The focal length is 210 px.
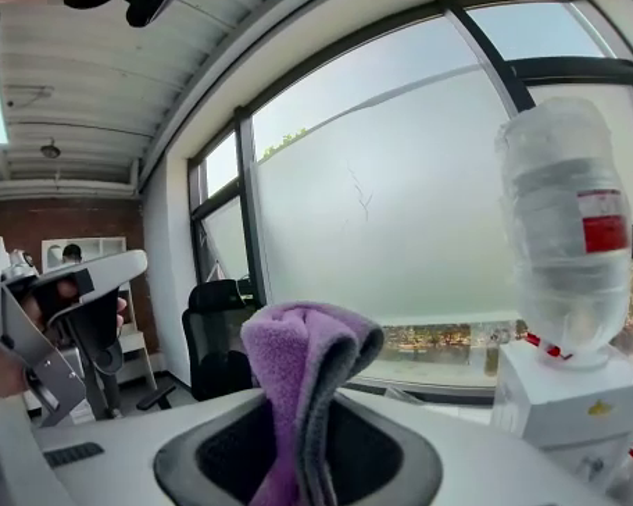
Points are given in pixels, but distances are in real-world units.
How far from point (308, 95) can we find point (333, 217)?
0.878 meters

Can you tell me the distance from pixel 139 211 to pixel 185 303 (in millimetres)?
1847

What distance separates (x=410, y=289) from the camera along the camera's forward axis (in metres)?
0.953

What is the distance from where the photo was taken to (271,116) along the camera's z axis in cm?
147.2

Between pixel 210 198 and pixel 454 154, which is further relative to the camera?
pixel 210 198

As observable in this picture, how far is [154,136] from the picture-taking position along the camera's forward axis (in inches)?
73.95

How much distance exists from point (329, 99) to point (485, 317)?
4.703ft

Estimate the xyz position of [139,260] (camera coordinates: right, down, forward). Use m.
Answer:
(-0.168, 0.001, 0.162)

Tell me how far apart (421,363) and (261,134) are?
1.867 meters

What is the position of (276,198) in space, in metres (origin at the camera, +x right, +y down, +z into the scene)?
(-0.267, -0.383, 1.431)

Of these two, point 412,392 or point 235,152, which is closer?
point 412,392

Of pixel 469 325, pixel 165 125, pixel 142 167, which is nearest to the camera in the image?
pixel 469 325

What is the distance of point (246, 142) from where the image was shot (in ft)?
5.150

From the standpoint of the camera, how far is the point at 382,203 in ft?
3.388

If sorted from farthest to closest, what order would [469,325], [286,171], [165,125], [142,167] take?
[142,167] > [165,125] > [286,171] > [469,325]

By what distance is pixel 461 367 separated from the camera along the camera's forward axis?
82.7 cm

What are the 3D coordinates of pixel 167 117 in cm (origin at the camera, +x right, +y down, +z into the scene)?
(-142.2, -141.0, 165.6)

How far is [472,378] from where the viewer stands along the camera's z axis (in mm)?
787

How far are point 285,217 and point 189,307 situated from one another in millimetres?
826

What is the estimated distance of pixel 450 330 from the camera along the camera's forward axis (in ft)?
2.848

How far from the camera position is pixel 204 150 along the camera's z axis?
1990 millimetres

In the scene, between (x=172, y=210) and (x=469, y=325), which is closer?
(x=469, y=325)

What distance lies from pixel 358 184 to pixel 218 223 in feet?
4.617
